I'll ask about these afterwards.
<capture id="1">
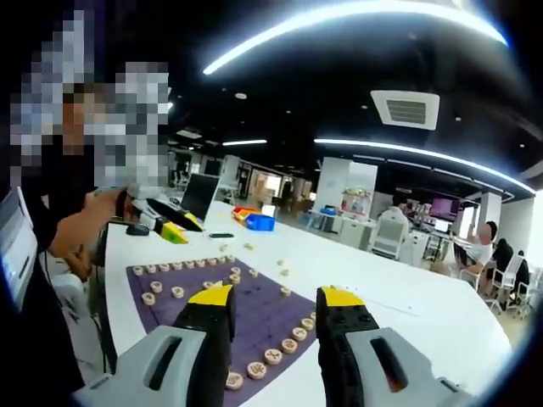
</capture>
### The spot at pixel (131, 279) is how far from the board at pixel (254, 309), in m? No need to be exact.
roughly 0.30 metres

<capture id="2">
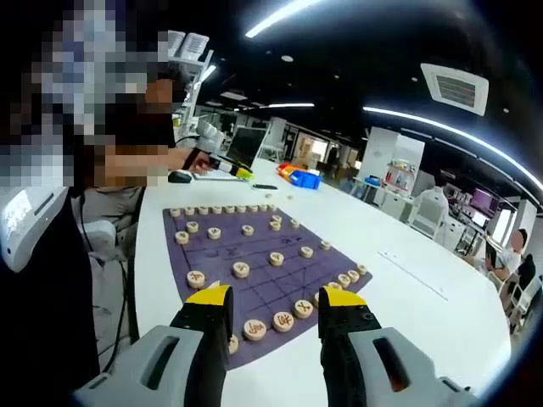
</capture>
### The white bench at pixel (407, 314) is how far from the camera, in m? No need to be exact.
roughly 0.23 metres

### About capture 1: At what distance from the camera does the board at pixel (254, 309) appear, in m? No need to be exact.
roughly 0.33 metres

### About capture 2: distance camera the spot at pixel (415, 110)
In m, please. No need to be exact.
roughly 2.36 metres

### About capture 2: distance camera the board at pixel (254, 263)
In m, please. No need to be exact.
roughly 0.31 metres

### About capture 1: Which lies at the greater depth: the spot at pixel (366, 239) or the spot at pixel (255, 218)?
the spot at pixel (366, 239)

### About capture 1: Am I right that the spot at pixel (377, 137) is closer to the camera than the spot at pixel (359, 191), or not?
yes

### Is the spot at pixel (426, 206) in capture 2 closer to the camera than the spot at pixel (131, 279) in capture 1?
no

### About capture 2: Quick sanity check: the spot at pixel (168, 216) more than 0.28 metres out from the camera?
yes

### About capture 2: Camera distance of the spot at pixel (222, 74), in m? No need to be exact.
roughly 3.56 metres

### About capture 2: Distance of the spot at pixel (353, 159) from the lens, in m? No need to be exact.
roughly 5.41 metres

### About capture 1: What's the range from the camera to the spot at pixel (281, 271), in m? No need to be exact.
roughly 0.56 metres

